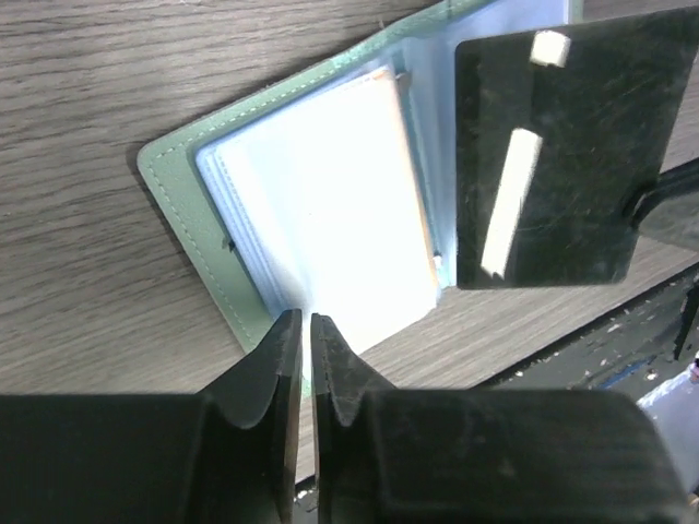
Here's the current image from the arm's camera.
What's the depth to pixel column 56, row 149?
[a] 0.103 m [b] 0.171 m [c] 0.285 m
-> [a]
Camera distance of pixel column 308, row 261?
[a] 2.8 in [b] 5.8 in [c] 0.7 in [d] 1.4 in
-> [b]
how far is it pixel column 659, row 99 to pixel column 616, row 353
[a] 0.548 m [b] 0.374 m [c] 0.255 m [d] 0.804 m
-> [c]
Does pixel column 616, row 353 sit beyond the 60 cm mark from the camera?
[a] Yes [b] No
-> [b]
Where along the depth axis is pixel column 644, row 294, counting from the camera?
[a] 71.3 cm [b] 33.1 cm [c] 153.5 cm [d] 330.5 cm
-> [b]
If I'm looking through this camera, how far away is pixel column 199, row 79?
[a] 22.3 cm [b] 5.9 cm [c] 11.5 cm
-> [c]
